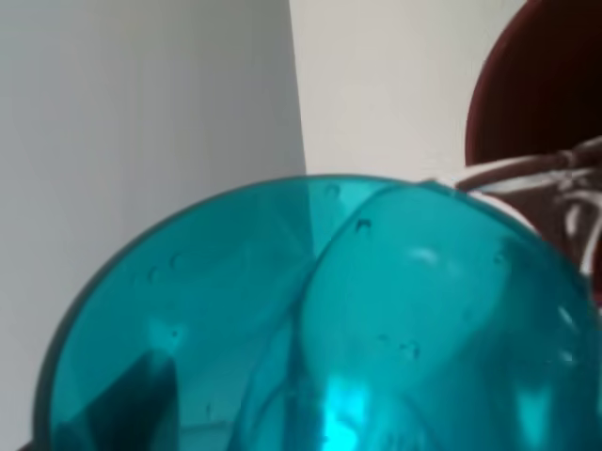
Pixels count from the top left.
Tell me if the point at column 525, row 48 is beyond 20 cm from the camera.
no

